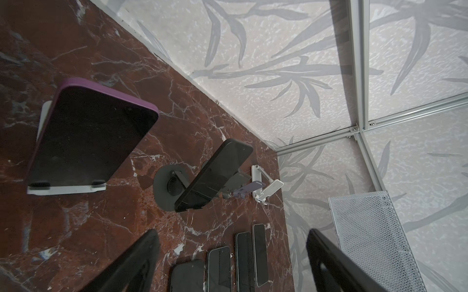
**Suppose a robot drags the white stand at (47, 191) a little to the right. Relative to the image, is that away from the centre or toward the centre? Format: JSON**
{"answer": "toward the centre"}

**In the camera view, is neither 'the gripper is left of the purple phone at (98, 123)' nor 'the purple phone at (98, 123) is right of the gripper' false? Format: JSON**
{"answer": "no"}

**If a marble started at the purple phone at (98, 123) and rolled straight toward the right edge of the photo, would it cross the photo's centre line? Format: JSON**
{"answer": "yes"}

